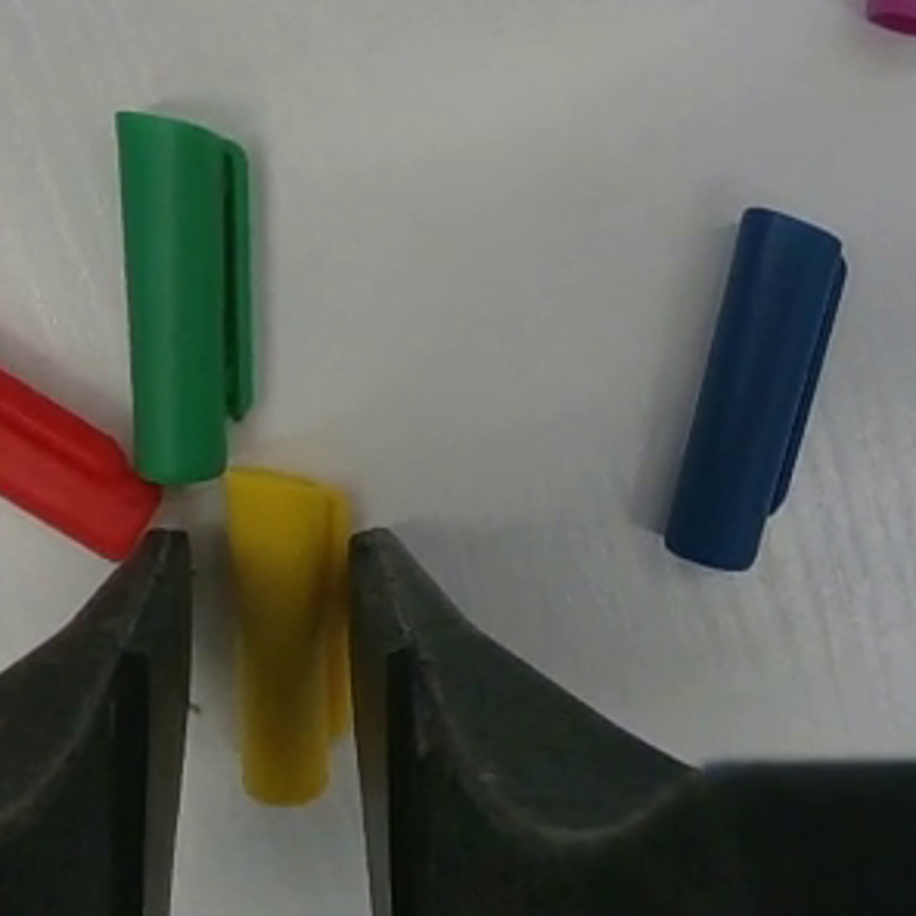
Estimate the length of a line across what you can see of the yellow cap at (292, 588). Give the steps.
Real span ≈ 4.3 cm
Endpoints: (286, 473), (305, 802)
Span in the image = sqrt((305 - 286)^2 + (802 - 473)^2) = 330 px
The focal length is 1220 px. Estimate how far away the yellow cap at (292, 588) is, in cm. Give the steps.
Distance from the camera = focal length * real span / span in the image = 1220 * 4.3 / 330 = 15.9 cm
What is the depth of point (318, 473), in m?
0.150
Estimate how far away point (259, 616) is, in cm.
14.8
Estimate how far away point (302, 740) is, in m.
0.151
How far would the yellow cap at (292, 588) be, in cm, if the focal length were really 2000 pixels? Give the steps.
Distance from the camera = focal length * real span / span in the image = 2000 * 4.3 / 330 = 26.1 cm
